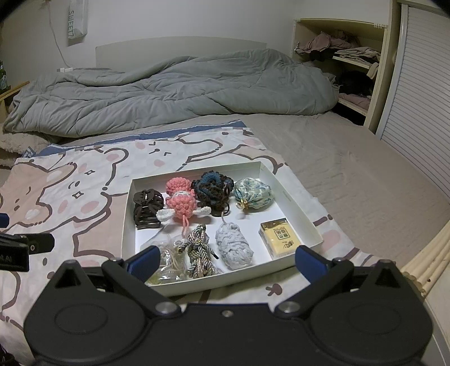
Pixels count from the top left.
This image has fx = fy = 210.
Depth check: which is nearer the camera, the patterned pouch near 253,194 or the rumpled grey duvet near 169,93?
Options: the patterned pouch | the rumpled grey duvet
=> the patterned pouch
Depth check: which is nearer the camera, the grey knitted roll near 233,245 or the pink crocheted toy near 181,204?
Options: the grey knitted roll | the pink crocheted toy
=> the grey knitted roll
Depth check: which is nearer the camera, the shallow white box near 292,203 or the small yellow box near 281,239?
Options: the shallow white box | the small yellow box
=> the small yellow box
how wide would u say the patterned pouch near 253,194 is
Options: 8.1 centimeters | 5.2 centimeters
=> 8.1 centimeters
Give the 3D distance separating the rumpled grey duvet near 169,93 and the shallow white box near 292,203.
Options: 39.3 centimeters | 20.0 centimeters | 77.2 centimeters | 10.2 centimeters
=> 77.2 centimeters
